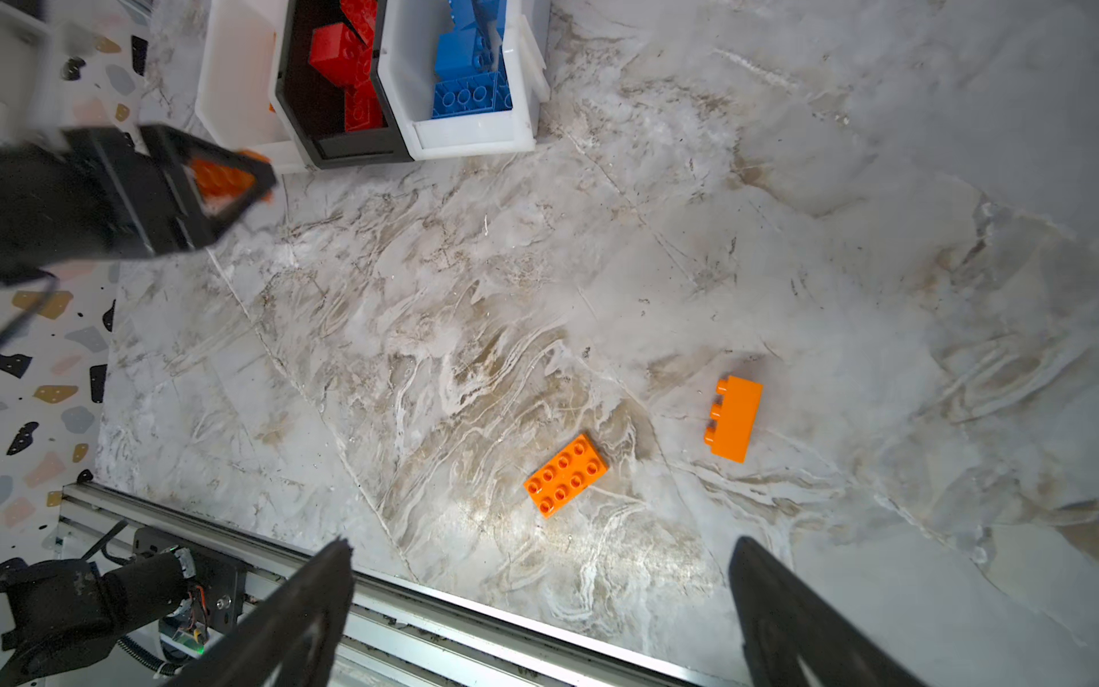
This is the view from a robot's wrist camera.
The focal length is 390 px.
[request] To grab the red lego at (x=337, y=48) from the side while staying clear of the small orange plastic brick at (x=570, y=473), approach from its left or right side, camera's view?
[reply] left
[request] An arrow drawn on the photo from the red lego at (x=337, y=48) to the small orange plastic brick at (x=570, y=473) points which way horizontally, left or right?
[reply] right
